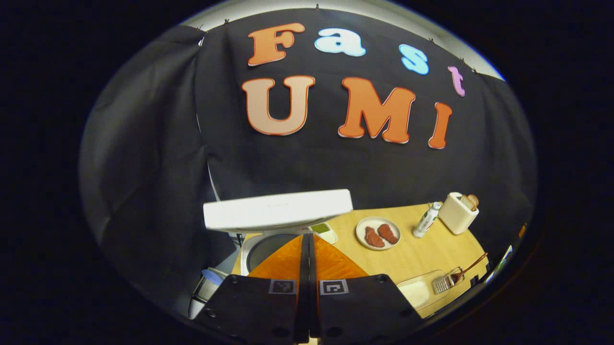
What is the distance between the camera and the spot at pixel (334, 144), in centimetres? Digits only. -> 67.9
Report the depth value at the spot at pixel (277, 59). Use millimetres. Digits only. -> 489
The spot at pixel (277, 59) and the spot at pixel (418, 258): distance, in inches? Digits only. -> 43.7
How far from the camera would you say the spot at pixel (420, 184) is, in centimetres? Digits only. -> 74.2
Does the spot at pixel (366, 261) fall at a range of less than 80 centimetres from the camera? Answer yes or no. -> yes
